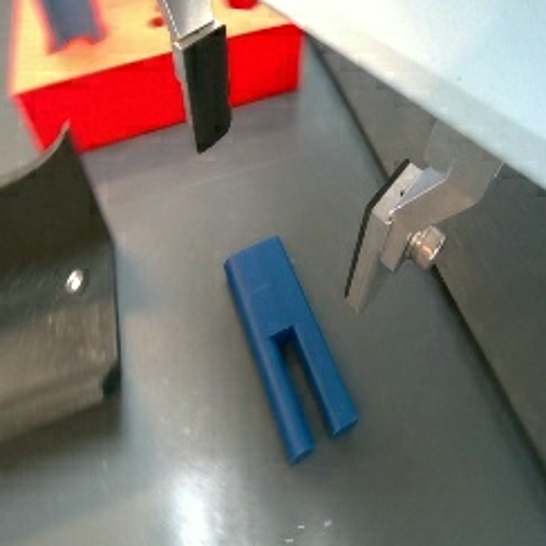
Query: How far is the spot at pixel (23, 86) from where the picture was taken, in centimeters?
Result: 24.2cm.
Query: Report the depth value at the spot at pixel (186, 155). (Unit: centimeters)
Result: 28.6cm.
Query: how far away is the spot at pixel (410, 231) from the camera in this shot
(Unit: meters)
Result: 0.102m.
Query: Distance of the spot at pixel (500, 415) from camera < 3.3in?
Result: No.
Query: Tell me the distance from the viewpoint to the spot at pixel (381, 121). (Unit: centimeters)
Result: 28.1cm.
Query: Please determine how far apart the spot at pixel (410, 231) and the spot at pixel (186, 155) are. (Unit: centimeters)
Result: 22.4cm.
